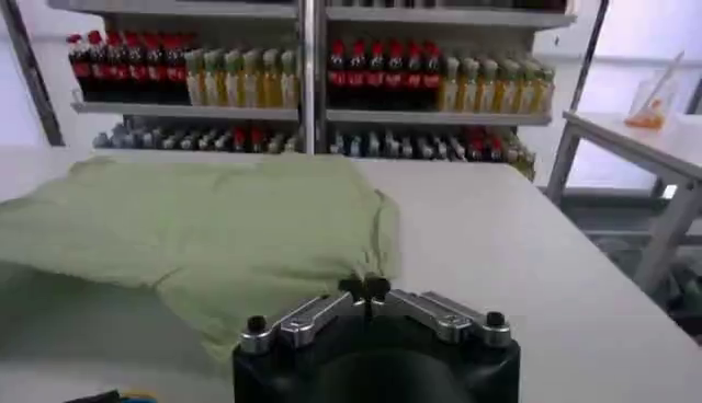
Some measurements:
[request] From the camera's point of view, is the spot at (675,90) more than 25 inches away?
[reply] yes
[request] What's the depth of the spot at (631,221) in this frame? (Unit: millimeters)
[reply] 2183 millimeters
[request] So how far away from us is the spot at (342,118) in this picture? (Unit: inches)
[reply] 55.7 inches
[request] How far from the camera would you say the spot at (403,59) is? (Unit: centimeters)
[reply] 137.1 centimeters
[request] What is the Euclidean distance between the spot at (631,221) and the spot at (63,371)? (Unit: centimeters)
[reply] 269.1 centimeters
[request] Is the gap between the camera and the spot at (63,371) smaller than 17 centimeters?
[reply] no
